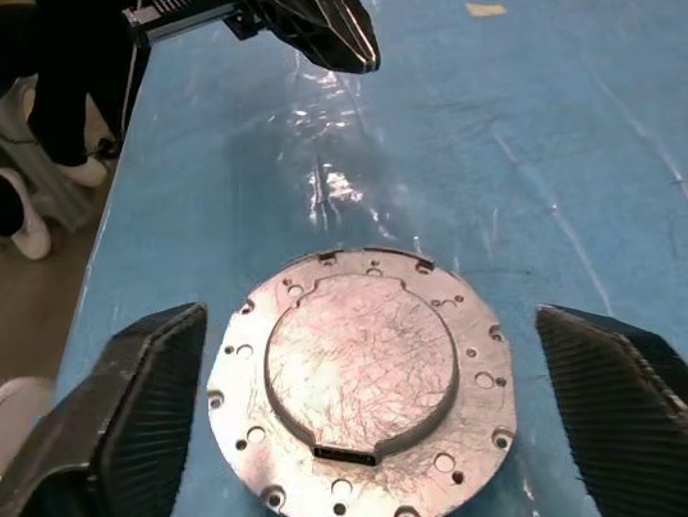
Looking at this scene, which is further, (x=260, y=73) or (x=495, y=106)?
(x=260, y=73)

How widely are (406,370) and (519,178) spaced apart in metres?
0.155

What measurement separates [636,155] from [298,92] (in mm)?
205

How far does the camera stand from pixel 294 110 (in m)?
0.332

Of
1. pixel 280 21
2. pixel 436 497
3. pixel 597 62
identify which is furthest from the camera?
pixel 597 62

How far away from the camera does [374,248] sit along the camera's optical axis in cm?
18.5

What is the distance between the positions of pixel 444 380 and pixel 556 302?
0.294 ft

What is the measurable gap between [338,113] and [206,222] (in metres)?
0.115

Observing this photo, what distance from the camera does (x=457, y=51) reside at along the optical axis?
1.177 feet

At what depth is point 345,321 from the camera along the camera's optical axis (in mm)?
156

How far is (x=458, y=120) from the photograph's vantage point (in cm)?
30.2

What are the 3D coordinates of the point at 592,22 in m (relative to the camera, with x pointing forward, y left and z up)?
(0.364, -0.172, 0.163)

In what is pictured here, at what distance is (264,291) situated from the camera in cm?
17.6

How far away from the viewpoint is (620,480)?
7.6 cm

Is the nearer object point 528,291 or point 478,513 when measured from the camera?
point 478,513

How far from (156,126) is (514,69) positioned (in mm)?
240

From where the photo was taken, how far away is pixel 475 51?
0.356 metres

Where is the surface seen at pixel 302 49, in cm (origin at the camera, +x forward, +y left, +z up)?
(20.0, 1.6, 8.2)

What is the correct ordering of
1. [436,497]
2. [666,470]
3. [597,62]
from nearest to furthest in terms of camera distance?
1. [666,470]
2. [436,497]
3. [597,62]

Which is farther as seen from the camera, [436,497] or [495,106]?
[495,106]

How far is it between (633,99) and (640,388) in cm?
27.5

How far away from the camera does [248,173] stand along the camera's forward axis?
291mm

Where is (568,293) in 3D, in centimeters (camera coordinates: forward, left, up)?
(20.9, -9.1, -1.5)
